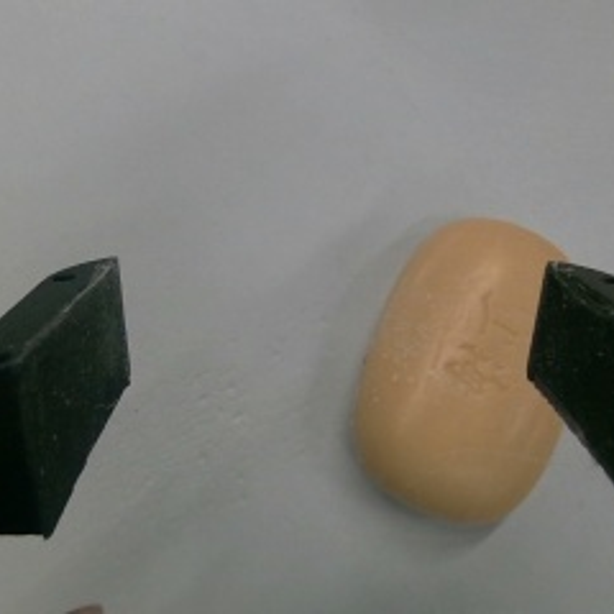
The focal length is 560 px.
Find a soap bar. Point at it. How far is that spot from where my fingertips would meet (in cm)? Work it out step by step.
Where the fingertips would meet: pixel (319, 283), depth ~ 10.8 cm
Soap bar: pixel (459, 425), depth ~ 14.8 cm
Ahead = object depth - fingertip depth = 14.8 - 10.8 = 4.0 cm
Right of the fingertips ~ 3.9 cm
Down from the fingertips ~ 3.6 cm
Total distance = sqrt(ahead**2 + right**2 + down**2) = sqrt(4.0**2 + 3.9**2 + 3.6**2) = 6.6 cm
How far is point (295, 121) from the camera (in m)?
0.21
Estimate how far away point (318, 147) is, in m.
0.21
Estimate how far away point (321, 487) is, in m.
0.17
